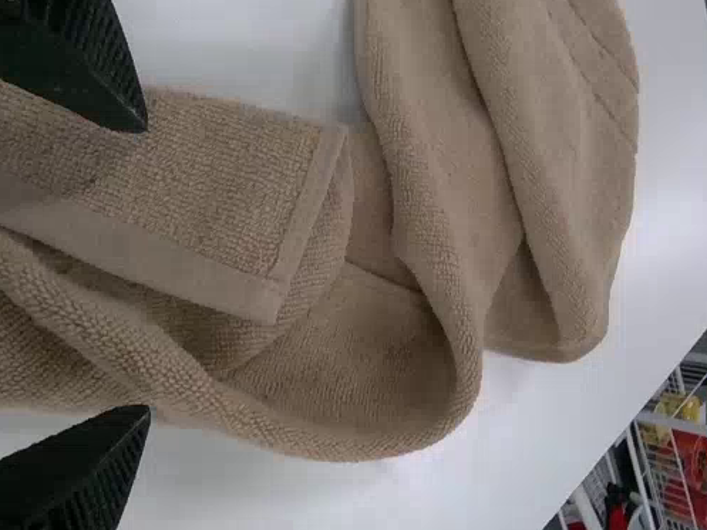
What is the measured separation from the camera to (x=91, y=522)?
0.406 ft

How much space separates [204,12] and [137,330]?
0.135 meters

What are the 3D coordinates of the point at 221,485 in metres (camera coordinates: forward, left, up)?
(0.235, 0.055, -0.093)

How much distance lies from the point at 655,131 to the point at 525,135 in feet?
0.695

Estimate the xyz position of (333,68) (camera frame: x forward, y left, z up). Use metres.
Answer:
(0.270, 0.009, 0.095)

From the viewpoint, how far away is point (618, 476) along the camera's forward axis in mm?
1668

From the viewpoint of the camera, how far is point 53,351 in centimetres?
19.4

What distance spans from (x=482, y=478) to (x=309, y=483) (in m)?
0.119

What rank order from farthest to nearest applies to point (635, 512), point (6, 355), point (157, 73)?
point (635, 512), point (157, 73), point (6, 355)

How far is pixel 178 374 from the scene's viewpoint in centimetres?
19.5

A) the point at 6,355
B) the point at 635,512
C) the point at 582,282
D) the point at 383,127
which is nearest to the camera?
the point at 6,355

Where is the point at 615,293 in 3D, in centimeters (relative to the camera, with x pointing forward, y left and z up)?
(40.8, -19.3, -2.1)

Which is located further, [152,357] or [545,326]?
[545,326]

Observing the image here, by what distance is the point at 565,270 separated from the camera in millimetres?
300

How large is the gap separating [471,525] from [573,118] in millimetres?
252

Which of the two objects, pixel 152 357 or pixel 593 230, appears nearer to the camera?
pixel 152 357

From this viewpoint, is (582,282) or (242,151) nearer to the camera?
(242,151)

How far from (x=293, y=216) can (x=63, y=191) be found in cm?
7.7

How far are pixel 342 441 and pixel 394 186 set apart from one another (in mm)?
113

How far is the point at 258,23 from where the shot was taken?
248 mm

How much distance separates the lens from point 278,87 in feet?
0.831

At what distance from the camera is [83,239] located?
7.41 inches

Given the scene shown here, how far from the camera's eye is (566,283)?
0.300 meters
